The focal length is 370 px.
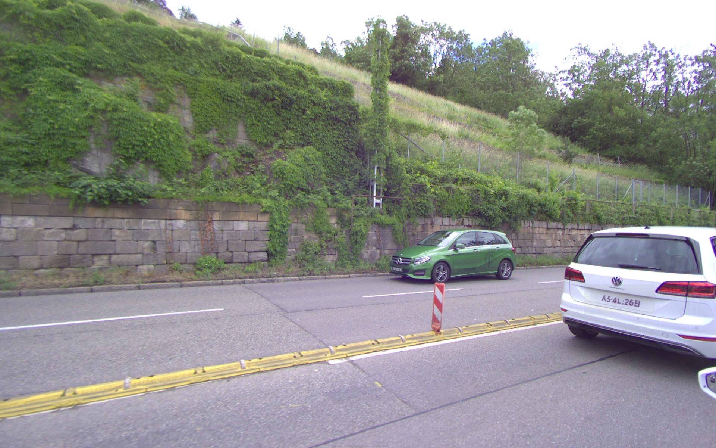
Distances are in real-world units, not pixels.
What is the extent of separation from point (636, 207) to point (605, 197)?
5.45 ft

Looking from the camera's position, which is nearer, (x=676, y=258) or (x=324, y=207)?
(x=676, y=258)

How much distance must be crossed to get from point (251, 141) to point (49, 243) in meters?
6.42

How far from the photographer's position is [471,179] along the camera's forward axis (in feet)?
50.7

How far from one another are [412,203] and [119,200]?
9.16 meters

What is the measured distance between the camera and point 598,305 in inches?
155

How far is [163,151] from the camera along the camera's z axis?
10341 millimetres

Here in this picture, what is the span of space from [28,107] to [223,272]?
20.8ft

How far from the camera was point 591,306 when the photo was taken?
3.85 meters

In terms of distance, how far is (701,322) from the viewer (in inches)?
136

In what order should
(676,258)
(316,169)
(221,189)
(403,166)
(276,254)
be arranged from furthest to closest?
(403,166) > (316,169) > (276,254) > (221,189) > (676,258)

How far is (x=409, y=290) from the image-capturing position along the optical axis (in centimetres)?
889

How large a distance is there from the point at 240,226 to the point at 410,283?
5.11 meters

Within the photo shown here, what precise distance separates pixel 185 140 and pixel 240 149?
172cm

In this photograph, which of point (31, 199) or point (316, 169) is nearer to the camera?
point (31, 199)

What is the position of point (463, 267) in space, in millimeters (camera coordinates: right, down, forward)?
(3083, 1184, 11015)

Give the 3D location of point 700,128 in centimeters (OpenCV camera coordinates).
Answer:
(2967, -819, 3204)

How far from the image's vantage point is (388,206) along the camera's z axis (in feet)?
45.4

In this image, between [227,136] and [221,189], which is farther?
[227,136]

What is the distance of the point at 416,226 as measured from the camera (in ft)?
44.7

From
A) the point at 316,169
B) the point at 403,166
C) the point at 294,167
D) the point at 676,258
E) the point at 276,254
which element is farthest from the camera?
the point at 403,166

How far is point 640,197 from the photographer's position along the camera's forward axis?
2495 cm

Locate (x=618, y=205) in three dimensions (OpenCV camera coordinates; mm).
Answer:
(15397, -1197, 21904)
